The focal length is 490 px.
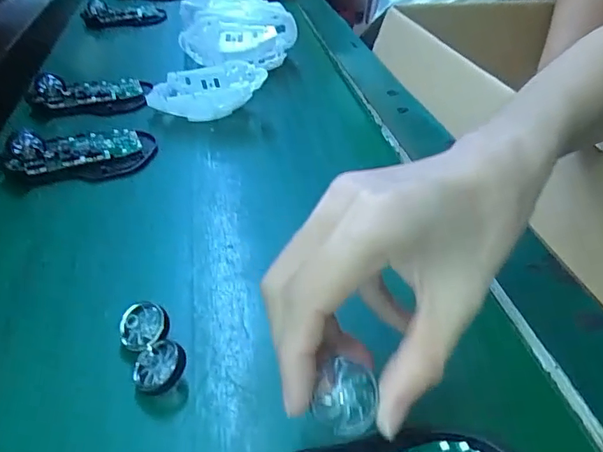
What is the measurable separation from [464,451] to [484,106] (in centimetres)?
62.9

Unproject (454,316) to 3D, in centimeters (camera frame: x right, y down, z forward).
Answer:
(5.5, 3.3, 17.7)

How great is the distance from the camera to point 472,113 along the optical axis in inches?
28.97

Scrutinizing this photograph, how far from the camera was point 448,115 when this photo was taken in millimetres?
748

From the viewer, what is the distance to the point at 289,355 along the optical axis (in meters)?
0.17

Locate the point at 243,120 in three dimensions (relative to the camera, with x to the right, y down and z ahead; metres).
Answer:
(-0.054, -0.099, 0.458)

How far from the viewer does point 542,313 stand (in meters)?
0.29

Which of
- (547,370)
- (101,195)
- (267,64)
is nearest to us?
(547,370)

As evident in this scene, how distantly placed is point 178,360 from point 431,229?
13.9cm

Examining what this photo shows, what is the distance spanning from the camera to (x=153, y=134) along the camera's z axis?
1.394ft

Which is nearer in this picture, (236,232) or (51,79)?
(236,232)

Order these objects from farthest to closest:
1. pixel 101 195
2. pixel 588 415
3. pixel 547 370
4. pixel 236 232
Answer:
1. pixel 101 195
2. pixel 236 232
3. pixel 547 370
4. pixel 588 415

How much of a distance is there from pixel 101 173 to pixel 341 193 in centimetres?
25.6

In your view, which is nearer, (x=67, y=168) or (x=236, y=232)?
(x=236, y=232)

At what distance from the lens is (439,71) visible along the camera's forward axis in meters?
0.69

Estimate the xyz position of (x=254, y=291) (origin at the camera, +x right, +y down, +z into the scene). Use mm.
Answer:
(-28, 39, 290)

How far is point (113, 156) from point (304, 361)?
280 millimetres

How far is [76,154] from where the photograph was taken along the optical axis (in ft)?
1.23

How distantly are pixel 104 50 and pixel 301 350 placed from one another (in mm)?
633

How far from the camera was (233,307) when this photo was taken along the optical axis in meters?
0.28

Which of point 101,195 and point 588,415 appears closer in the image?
point 588,415

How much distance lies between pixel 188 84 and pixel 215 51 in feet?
0.16

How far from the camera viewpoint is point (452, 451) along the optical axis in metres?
0.21
